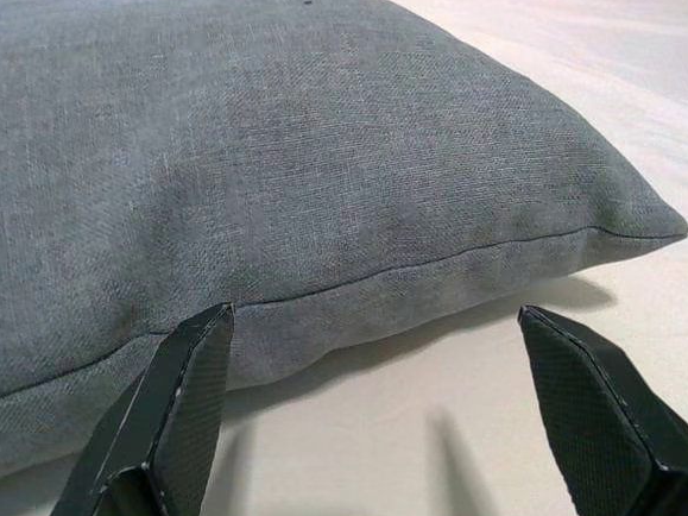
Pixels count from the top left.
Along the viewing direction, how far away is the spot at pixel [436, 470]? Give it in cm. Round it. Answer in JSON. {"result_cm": 19}
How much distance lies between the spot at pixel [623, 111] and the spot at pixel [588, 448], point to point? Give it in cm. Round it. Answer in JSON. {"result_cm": 39}
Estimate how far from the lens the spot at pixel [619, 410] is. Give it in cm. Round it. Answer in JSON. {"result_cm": 8}
